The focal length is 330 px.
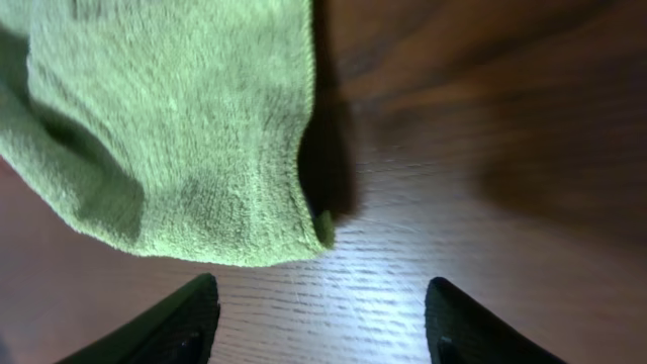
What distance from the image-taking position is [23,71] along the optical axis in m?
0.21

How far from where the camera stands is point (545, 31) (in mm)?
96

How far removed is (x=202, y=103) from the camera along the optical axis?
158 millimetres

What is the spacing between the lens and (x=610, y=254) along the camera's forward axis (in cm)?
10.0

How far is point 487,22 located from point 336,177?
7.6cm

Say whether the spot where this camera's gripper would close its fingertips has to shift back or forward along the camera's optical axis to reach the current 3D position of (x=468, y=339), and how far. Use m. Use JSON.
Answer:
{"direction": "back", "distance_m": 0.026}

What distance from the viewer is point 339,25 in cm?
12.4

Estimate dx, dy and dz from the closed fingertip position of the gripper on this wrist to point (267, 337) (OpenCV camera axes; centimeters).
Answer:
(-2.9, 5.0, 8.2)

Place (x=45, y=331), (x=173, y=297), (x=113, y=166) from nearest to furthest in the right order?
(x=173, y=297), (x=113, y=166), (x=45, y=331)

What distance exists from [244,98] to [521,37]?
0.11m

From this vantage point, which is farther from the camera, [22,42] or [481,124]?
[22,42]

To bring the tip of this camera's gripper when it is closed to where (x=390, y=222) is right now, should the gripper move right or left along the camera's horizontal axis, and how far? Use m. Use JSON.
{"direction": "right", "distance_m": 0.028}

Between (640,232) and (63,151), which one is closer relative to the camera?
(640,232)

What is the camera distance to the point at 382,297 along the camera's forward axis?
0.14m

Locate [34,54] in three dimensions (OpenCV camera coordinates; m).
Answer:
(-0.176, -0.078, 0.200)

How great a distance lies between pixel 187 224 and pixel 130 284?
11.0 centimetres

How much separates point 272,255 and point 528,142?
0.10 meters

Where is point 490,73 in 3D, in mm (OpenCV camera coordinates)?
(55, -34, 105)

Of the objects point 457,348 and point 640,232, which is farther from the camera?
point 640,232

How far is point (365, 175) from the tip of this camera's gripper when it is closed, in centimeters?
5.5

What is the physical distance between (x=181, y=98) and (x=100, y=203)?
0.09m

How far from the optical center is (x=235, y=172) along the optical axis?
153 millimetres

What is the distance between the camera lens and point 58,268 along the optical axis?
0.28 meters

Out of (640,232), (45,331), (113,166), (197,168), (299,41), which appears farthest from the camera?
(45,331)

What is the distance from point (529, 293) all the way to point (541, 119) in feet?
0.20

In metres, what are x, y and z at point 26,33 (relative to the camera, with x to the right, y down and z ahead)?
(-0.191, -0.096, 0.212)

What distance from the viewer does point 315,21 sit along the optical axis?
12.8cm
